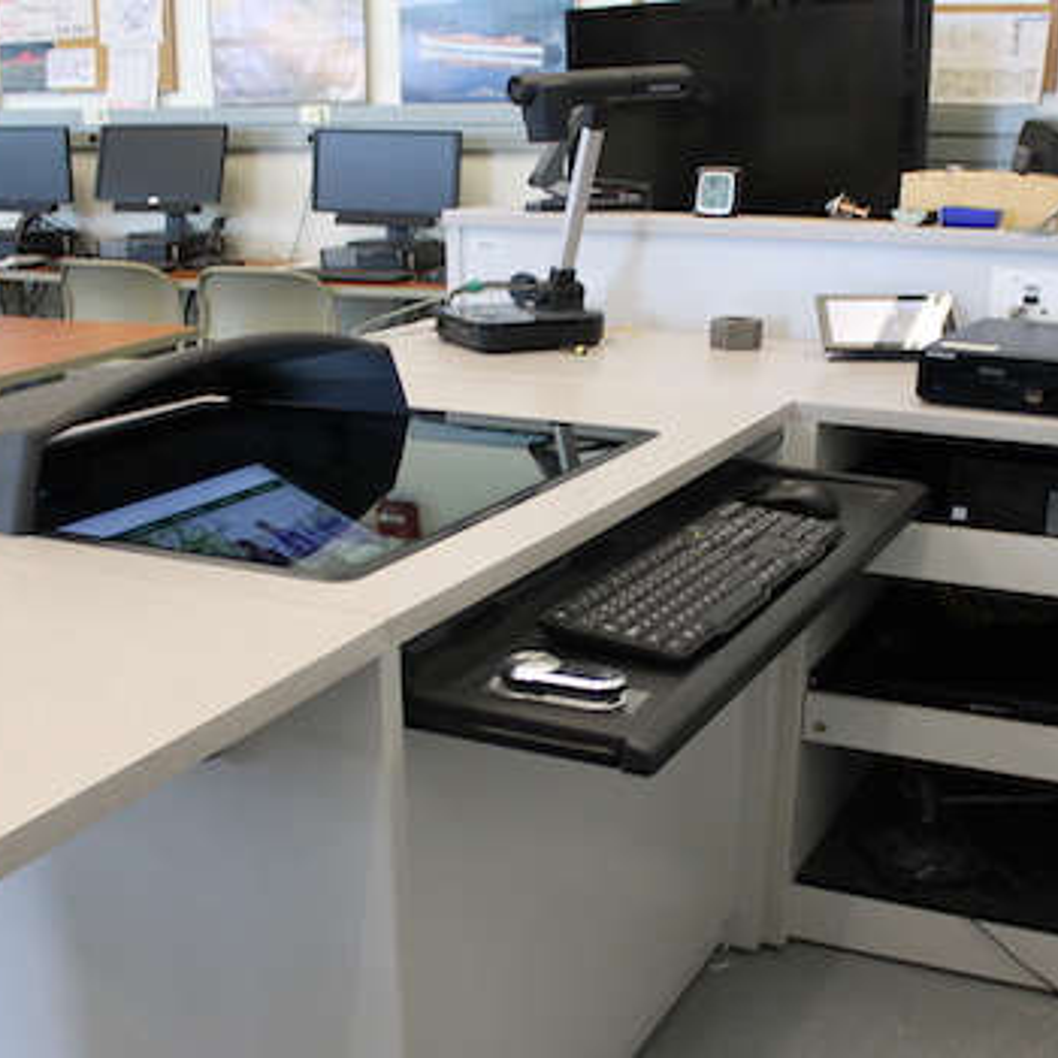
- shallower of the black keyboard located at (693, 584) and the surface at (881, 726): the black keyboard located at (693, 584)
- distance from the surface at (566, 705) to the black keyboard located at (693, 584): 0.3 metres
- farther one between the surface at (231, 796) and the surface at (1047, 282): the surface at (1047, 282)
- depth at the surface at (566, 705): 2.0 metres
